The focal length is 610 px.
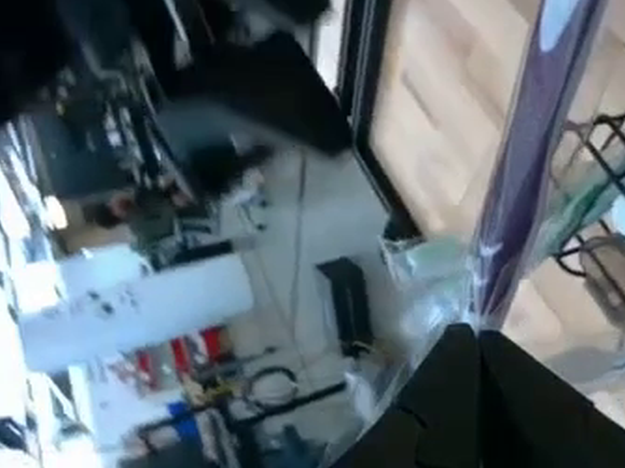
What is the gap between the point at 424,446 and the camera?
0.062 m

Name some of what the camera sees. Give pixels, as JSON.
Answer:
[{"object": "wrapped purple toothbrush", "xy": [536, 114]}]

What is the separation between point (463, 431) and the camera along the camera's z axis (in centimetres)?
6.6

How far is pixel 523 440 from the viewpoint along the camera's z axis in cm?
6.7

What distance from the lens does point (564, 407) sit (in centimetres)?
6.9

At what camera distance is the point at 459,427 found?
67 mm

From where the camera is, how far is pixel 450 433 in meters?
0.065

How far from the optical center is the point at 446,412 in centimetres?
7.0

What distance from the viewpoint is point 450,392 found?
7.6cm
